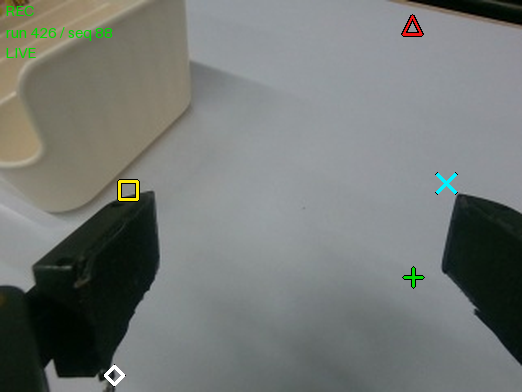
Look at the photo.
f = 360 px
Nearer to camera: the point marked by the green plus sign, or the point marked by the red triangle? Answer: point marked by the green plus sign
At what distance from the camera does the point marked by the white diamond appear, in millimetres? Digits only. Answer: 155
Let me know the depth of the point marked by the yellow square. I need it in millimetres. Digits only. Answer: 220
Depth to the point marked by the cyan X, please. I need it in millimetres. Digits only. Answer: 220
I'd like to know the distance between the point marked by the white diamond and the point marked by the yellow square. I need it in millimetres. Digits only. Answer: 106
